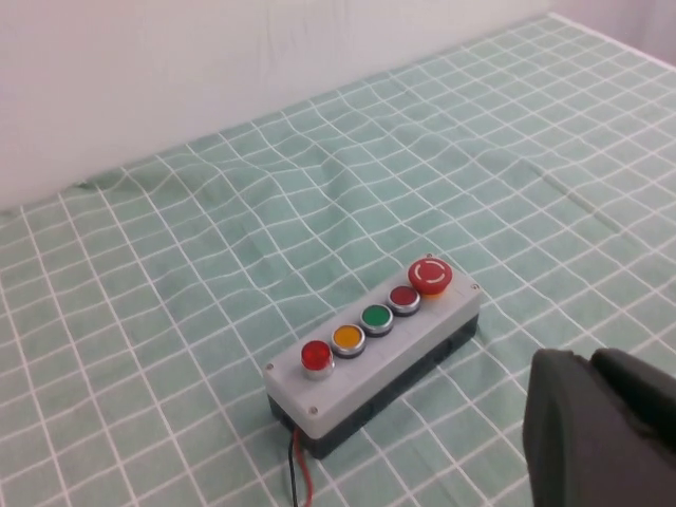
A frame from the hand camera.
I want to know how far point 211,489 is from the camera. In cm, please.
I'd say 52.8 cm.
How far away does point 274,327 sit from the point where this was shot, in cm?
The depth is 63.9 cm.
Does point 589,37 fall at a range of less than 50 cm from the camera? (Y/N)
N.
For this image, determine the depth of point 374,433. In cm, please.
Roughly 55.0 cm from the viewpoint.
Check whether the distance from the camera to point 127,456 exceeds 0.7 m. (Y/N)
N.
